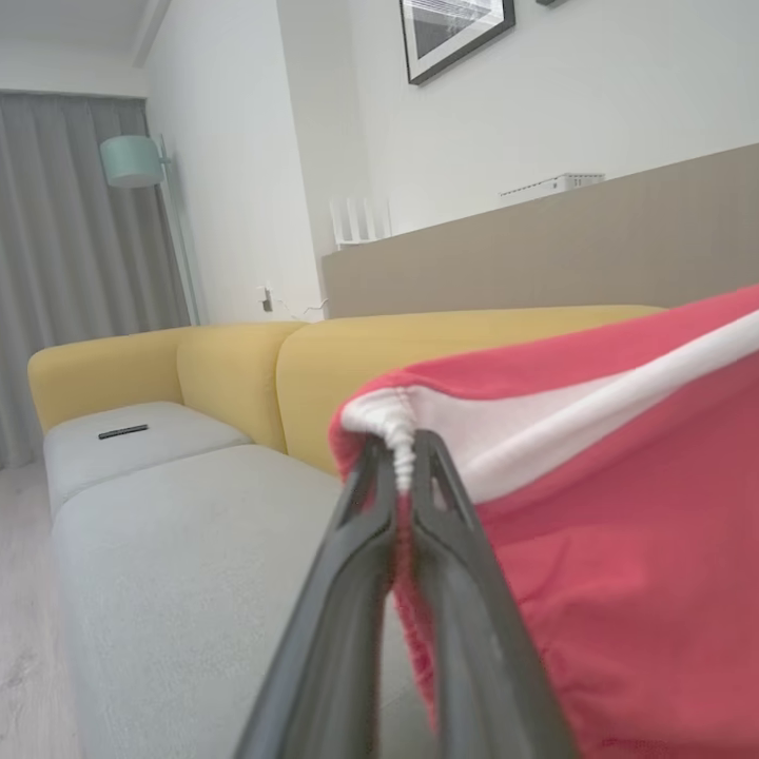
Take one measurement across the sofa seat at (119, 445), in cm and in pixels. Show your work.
Real span ≈ 55.1 cm
Edge pixels: (47, 473), (204, 414)
Apparent span = √((204 - 47)² + (473 - 414)²) = 168 px
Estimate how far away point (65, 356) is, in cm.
233.7
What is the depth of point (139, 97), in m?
3.043
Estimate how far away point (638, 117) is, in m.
1.078
